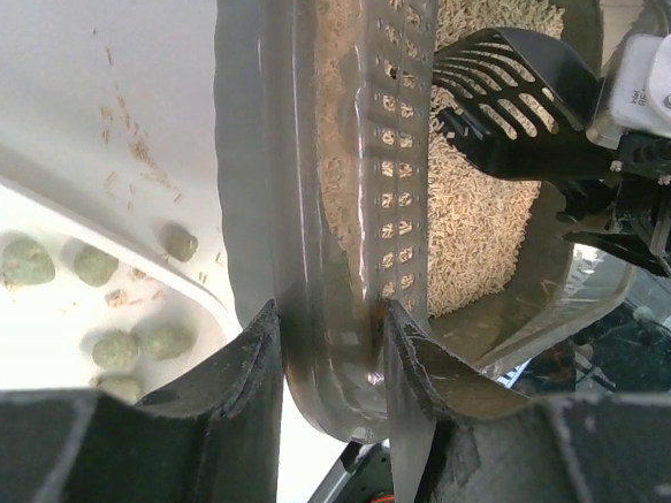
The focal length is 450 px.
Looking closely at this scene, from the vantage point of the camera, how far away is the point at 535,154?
255mm

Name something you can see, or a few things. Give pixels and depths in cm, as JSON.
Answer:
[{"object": "black slotted scoop", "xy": [505, 86], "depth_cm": 24.8}]

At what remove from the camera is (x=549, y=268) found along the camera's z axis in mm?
351

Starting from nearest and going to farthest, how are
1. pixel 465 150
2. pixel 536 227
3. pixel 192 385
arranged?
pixel 192 385, pixel 465 150, pixel 536 227

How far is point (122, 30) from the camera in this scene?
0.960ft

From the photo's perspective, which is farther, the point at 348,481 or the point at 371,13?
the point at 348,481

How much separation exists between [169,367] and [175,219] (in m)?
0.125

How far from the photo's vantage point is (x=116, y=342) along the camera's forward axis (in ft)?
1.111

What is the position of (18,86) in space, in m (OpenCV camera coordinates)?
(-0.201, -0.105, 0.286)

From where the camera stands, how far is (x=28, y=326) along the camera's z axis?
33.0 cm

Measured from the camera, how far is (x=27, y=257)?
0.302 m

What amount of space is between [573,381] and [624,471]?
23.91 inches

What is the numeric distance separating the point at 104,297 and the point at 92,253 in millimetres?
45

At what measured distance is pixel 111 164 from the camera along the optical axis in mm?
315

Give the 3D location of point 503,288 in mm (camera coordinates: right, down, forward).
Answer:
(136, 30, 359)

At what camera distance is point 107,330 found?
34.9cm

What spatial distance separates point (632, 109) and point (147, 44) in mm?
285

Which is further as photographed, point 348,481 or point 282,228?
point 348,481
